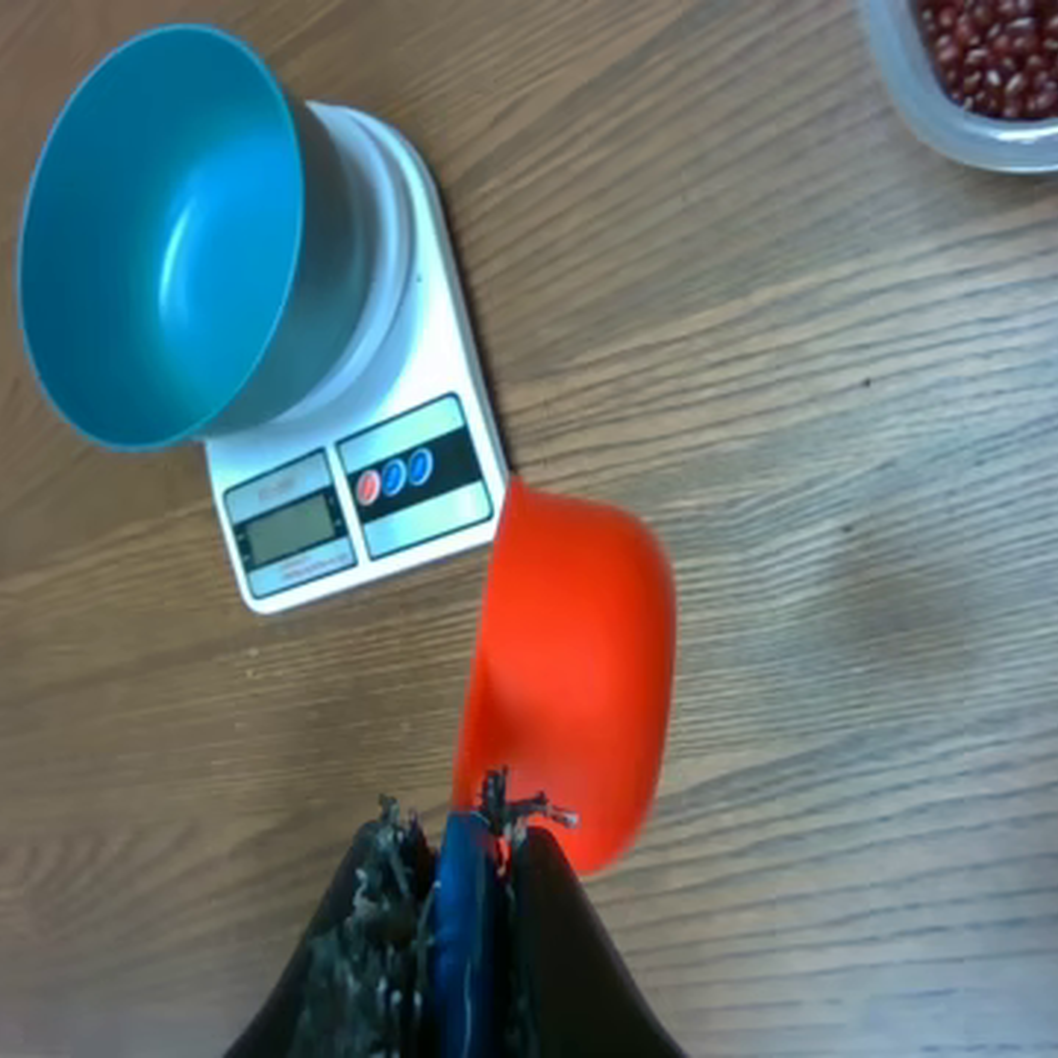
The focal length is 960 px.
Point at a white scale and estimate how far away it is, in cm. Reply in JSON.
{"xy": [360, 486], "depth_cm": 42.1}
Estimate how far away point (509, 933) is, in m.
0.07
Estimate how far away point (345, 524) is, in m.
0.43
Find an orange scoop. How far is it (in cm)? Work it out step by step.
Location: (574, 650)
Opposite edges: (475, 663), (669, 696)
Size in pixels = √((669 − 475)² + (696 − 663)²) = 197 px
Physical size ≈ 2.9 cm
Distance from the camera = focal length × physical size / size in pixels = 960 × 2.9 / 197 = 14.1 cm
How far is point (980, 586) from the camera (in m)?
0.31
